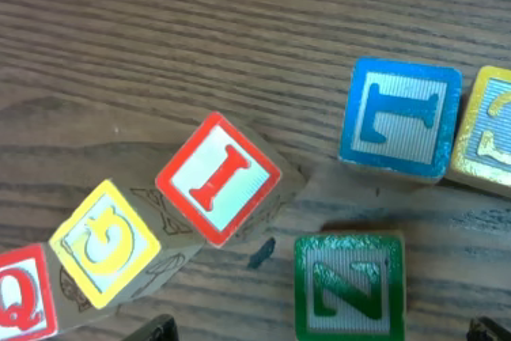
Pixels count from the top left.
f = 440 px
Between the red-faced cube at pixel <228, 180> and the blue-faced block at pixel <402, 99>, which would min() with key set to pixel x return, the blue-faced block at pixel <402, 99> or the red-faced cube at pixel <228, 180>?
the red-faced cube
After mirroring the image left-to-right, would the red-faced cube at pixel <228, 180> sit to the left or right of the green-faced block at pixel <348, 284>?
right
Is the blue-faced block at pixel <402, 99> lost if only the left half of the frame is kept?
yes
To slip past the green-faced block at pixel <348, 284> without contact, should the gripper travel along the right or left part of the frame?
left
